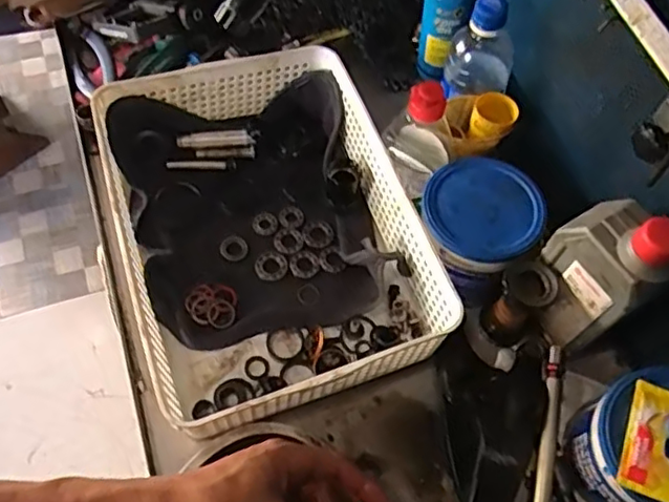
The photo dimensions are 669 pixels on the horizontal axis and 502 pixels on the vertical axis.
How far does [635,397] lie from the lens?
480 mm

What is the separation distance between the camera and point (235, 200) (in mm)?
637

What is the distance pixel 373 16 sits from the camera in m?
0.736

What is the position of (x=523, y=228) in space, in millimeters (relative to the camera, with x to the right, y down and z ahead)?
(160, -19, 548)

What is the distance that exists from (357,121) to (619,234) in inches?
10.80

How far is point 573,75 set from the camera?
1.823 feet

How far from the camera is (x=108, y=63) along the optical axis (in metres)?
0.716

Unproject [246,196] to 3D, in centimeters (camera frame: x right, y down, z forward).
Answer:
(-8.7, -5.4, 64.0)

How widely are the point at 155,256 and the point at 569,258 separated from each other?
0.350 m

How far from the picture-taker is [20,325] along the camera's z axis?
143.8cm

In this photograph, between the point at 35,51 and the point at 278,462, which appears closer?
the point at 278,462

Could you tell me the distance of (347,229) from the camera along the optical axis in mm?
635

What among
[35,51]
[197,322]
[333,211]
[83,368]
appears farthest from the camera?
[35,51]

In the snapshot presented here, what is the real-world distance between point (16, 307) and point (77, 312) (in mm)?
154

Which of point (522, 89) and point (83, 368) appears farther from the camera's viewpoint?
point (83, 368)

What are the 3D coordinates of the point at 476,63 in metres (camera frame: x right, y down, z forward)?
(0.136, -0.179, 0.617)

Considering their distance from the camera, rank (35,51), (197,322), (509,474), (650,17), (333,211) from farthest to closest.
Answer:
(35,51) → (333,211) → (197,322) → (509,474) → (650,17)

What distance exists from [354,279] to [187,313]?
0.156 metres

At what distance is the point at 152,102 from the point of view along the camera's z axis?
2.030 ft

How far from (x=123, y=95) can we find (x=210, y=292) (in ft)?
0.671

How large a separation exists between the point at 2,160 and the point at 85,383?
639 millimetres

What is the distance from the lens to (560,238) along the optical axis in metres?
0.505
